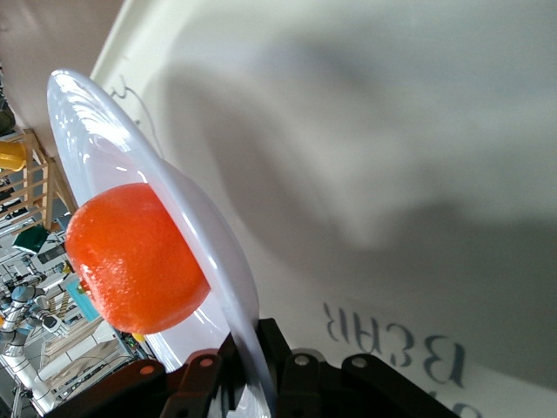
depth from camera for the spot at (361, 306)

16.6cm

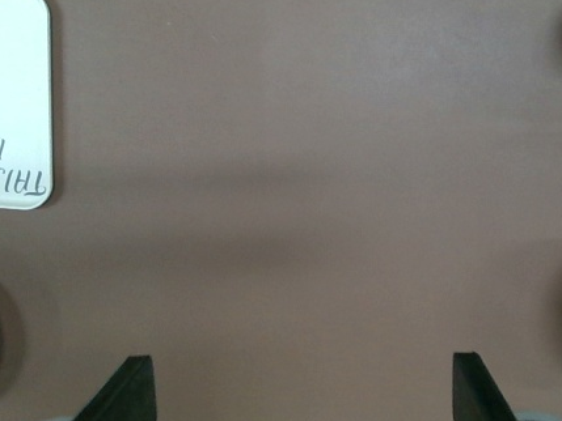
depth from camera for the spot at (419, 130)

58.8cm

